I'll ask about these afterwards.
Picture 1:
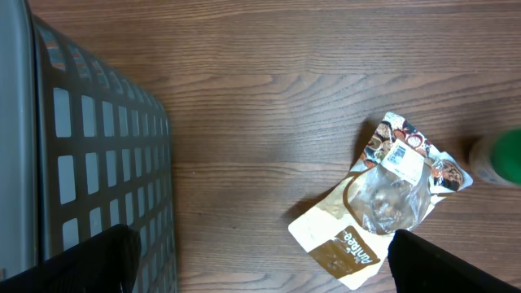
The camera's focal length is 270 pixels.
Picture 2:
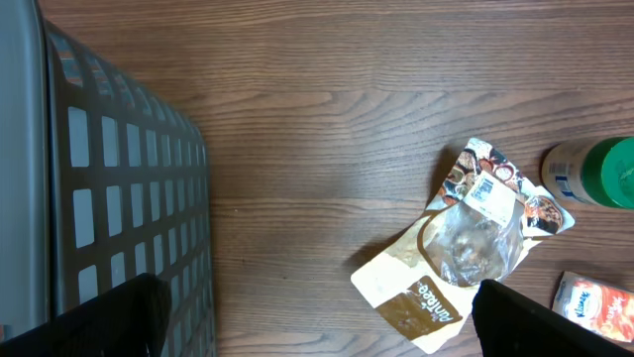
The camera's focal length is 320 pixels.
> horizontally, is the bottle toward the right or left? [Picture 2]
Right.
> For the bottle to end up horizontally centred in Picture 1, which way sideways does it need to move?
Left.
